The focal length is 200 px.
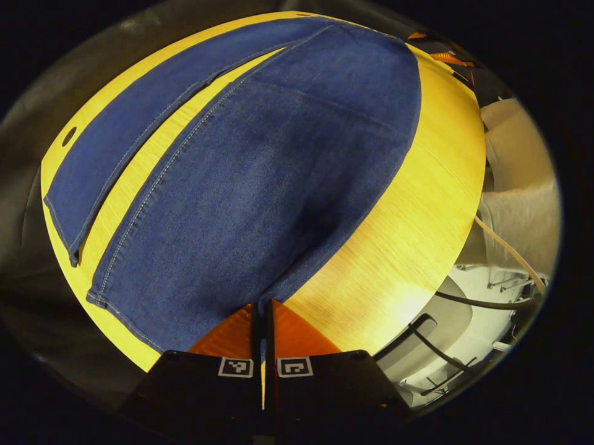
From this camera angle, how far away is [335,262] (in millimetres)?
142

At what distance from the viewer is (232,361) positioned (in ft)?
0.192

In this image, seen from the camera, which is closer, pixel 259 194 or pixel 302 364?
pixel 302 364

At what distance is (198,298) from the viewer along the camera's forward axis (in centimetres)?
13.4

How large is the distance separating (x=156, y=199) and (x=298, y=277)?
0.475ft

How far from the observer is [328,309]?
13.8 cm

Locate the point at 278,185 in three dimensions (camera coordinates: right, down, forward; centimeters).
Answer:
(-1.4, -3.2, 14.7)

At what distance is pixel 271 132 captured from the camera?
0.499 ft

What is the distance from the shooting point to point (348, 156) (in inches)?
5.94

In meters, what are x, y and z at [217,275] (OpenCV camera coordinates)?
(-0.060, 0.047, 0.137)

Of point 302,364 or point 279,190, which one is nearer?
point 302,364

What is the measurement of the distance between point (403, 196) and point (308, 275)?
107 millimetres

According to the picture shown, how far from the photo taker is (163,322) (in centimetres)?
12.8

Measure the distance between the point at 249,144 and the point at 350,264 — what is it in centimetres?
13.6

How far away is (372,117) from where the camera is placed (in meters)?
0.156

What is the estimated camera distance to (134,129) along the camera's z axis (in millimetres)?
152

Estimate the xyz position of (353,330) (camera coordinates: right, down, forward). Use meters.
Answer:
(0.050, 0.098, 0.136)

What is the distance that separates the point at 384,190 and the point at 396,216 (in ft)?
0.083

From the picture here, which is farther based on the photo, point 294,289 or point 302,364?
point 294,289

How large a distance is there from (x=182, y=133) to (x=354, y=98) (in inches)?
7.00

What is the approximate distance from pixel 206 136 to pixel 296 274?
157mm
